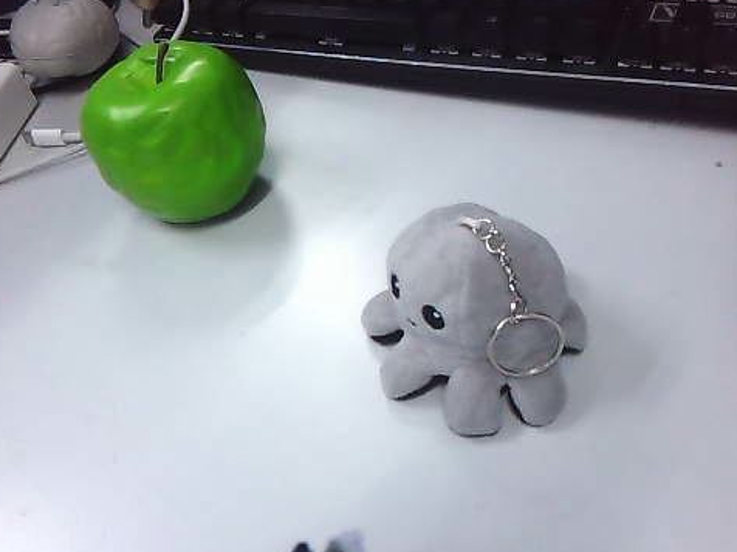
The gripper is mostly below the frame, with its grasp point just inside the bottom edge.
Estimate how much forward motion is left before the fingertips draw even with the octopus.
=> 124 millimetres from the fingertips.
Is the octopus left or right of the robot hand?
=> right
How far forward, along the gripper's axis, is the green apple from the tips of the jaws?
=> The green apple: 223 millimetres.
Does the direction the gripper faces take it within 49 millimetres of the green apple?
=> No
